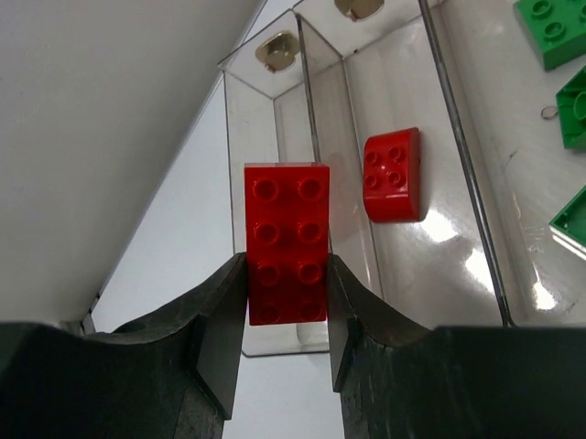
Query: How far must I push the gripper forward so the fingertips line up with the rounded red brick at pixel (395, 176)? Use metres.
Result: 0.082 m.
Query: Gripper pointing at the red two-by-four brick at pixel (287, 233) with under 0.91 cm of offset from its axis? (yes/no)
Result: No.
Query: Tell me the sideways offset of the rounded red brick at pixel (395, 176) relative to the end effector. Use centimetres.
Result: Right 6.4 cm.
